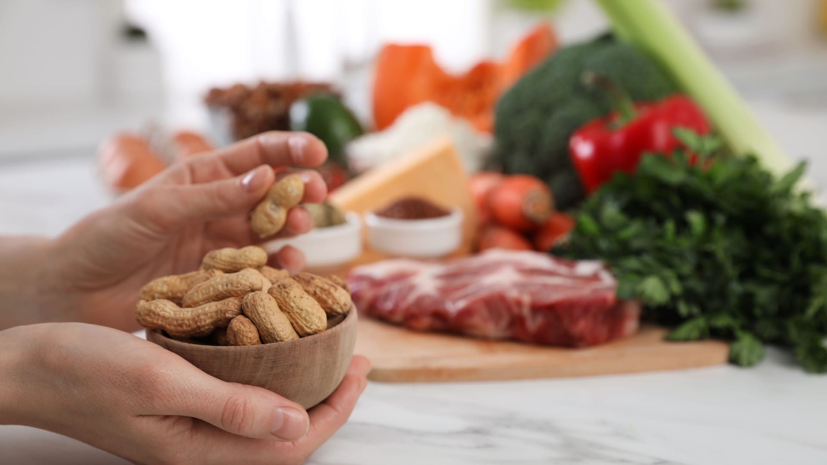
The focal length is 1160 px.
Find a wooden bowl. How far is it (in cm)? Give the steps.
Position in the image: (277, 361)
Endpoints: (146, 338), (348, 363)
Size in pixels = √((348 - 146)² + (363 - 338)²) = 204 px
Physical size ≈ 8.8 cm
Depth = focal length × physical size / size in pixels = 1160 × 8.8 / 204 = 50.0 cm
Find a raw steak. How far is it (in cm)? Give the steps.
Position in the image: (498, 297)
Endpoints: (350, 285), (638, 309)
Size in pixels = √((638 - 350)² + (309 - 285)²) = 289 px
Physical size ≈ 17.2 cm
Depth = focal length × physical size / size in pixels = 1160 × 17.2 / 289 = 69.0 cm
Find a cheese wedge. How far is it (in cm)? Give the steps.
Position in the image: (414, 180)
Endpoints: (330, 195), (469, 182)
Size in pixels = √((469 - 330)² + (195 - 182)²) = 140 px
Physical size ≈ 10.6 cm
Depth = focal length × physical size / size in pixels = 1160 × 10.6 / 140 = 87.8 cm
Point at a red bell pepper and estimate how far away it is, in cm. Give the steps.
Position in the image: (630, 133)
Endpoints: (572, 159), (694, 103)
Size in pixels = √((694 - 572)² + (159 - 103)²) = 134 px
Physical size ≈ 10.0 cm
Depth = focal length × physical size / size in pixels = 1160 × 10.0 / 134 = 86.6 cm
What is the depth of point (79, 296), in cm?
64.3
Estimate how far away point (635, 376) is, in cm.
64.8
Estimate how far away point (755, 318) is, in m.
0.678
